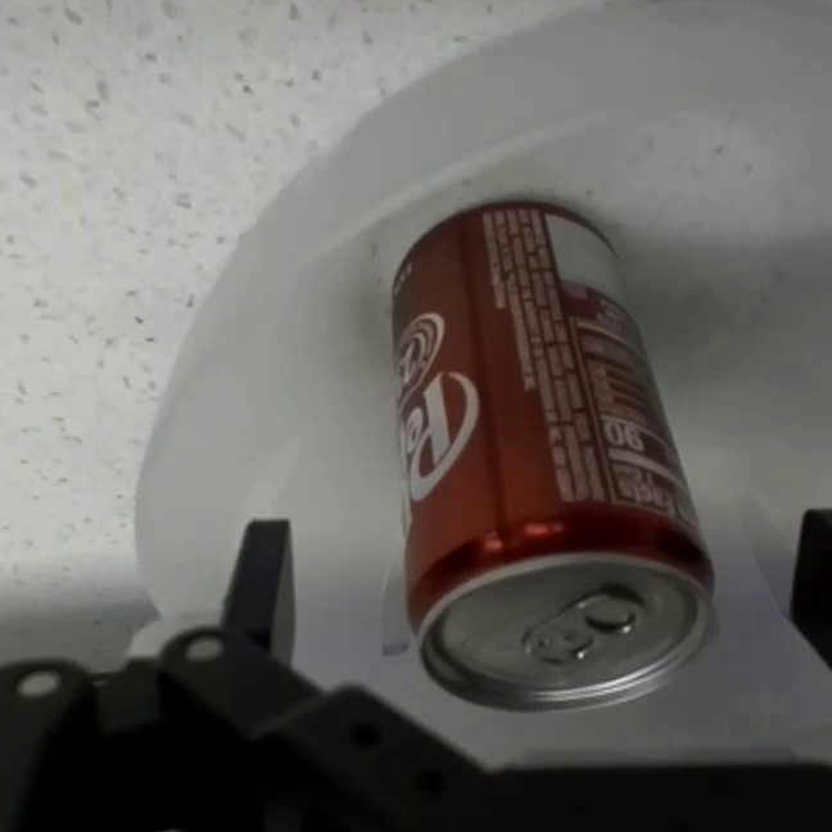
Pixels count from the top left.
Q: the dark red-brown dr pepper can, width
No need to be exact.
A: 5 cm
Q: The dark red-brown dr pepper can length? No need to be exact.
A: 11 cm
